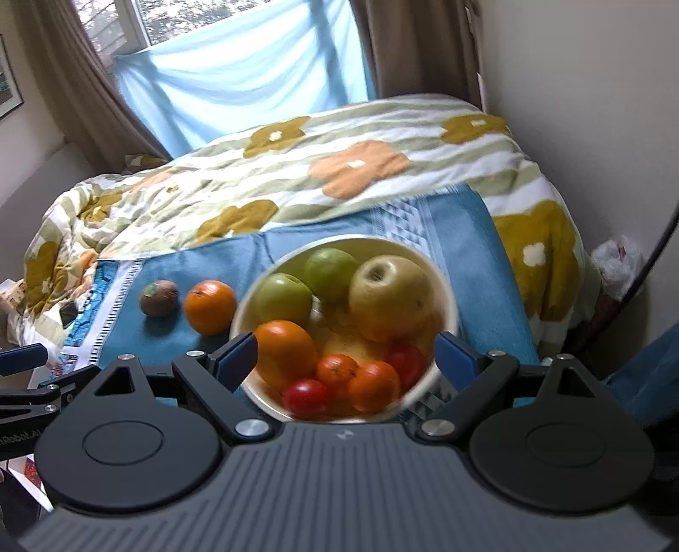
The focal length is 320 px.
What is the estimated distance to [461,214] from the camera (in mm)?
362

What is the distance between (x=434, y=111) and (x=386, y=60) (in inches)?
15.46

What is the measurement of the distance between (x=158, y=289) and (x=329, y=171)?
0.639m

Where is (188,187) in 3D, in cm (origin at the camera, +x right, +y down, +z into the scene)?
(-58.6, -28.4, 107.5)

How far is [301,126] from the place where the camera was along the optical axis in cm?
115.7

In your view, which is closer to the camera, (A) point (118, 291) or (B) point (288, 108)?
(A) point (118, 291)

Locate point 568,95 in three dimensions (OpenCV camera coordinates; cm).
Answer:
(63.6, -47.2, 63.2)

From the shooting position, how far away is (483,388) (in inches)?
2.83

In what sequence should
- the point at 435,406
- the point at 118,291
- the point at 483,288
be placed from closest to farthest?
the point at 435,406 → the point at 483,288 → the point at 118,291

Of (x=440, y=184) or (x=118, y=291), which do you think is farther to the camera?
(x=440, y=184)

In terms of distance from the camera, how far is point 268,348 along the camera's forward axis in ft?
0.784

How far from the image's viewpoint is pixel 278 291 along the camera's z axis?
28.2 centimetres

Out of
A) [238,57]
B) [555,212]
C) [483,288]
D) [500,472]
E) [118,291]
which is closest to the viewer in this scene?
[500,472]

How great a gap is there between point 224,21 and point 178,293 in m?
1.491

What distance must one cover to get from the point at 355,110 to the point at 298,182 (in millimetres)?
484

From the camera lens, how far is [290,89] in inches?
56.65

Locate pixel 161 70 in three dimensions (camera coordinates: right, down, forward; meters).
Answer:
(-0.978, -1.035, 1.262)

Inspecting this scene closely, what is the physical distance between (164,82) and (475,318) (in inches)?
72.03

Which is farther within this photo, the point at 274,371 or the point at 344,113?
the point at 344,113

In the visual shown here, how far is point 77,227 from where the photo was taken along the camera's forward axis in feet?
3.137

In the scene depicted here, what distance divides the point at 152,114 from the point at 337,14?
114.9 centimetres

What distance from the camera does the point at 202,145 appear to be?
5.252 ft

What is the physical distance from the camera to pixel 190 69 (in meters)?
1.293
